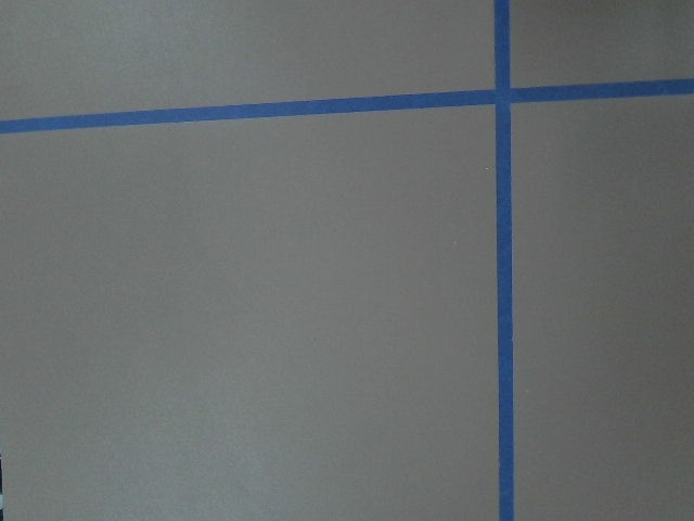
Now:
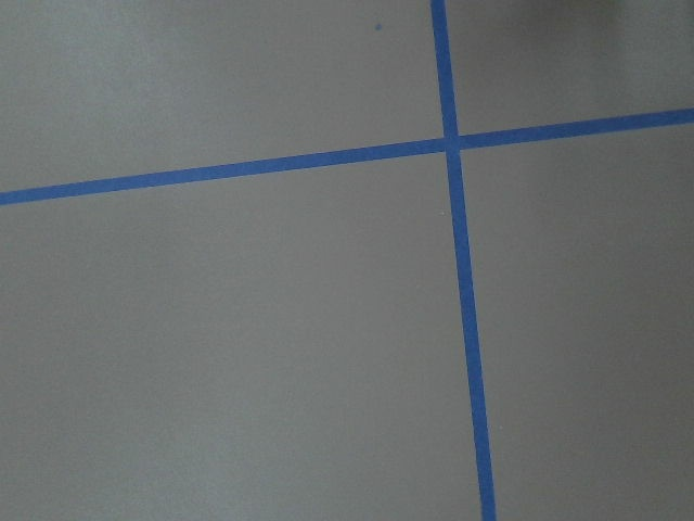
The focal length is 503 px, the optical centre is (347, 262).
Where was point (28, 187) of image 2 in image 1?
[56, 114]
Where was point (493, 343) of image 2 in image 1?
[527, 309]
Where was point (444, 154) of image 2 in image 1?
[493, 107]
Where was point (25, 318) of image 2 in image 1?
[47, 249]
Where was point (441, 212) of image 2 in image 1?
[485, 168]
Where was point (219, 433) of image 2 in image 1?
[238, 379]
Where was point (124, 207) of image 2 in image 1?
[153, 142]
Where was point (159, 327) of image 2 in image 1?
[183, 268]
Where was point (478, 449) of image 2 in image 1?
[501, 416]
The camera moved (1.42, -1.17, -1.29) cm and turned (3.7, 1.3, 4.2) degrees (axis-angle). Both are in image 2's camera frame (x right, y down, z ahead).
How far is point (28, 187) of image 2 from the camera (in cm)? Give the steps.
Match in image 1: (56, 114)
Lens distortion: small
With the camera's turn undone = (56, 114) rotated by (-3.7, -1.3, -4.2) degrees = (36, 169)
Parallax in y = 169 − 187 = -18 px
Pixels from centre = 169 − 262 = -93 px
Depth = (focal length × move down − pixels from centre × move ahead) / parallax = (503 × (-1.17) − (-93) × (-1.29)) / (-18) = (-588.51 − 119.97) / (-18) = -708.48 / (-18) = 39.4 cm
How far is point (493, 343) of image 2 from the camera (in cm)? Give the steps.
Match in image 1: (527, 309)
Lens distortion: small
With the camera's turn undone = (527, 309) rotated by (-3.7, -1.3, -4.2) degrees = (520, 329)
Parallax in x = 520 − 493 = 27 px
Pixels from centre = 520 − 347 = 173 px
Depth = (focal length × move right − pixels from centre × move ahead) / parallax = (503 × 1.42 − 173 × (-1.29)) / 27 = (714.26 − (-223.17)) / 27 = 937.43 / 27 = 34.7 cm
